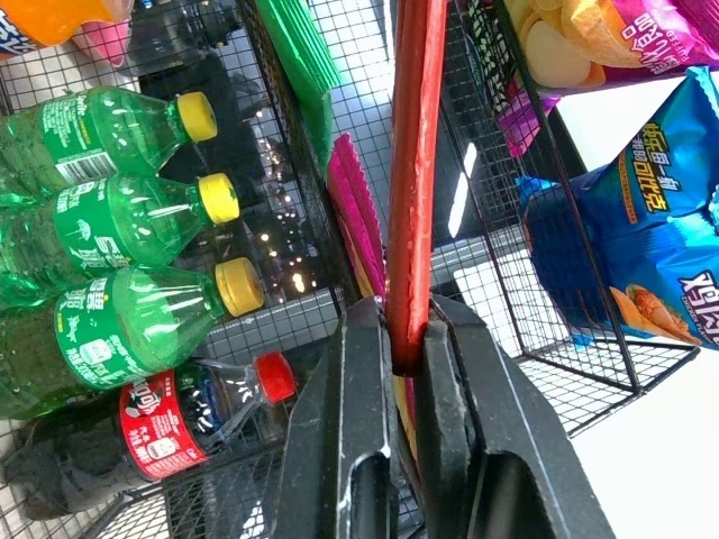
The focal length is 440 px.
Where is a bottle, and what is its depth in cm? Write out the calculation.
Position in the image: (126, 326)
Edges: (103, 278), (140, 378)
Size in pixels = √((140 - 103)² + (378 - 278)²) = 107 px
Physical size ≈ 5.5 cm
Depth = focal length · physical size / size in pixels = 440 · 5.5 / 107 = 22.6 cm
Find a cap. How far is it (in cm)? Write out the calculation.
Position in the image: (218, 195)
Edges: (211, 175), (226, 221)
Size in pixels = √((226 - 211)² + (221 - 175)²) = 48 px
Physical size ≈ 2.9 cm
Depth = focal length · physical size / size in pixels = 440 · 2.9 / 48 = 26.6 cm
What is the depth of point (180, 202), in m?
0.262
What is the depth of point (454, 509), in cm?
6.3
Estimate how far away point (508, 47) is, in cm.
25.6
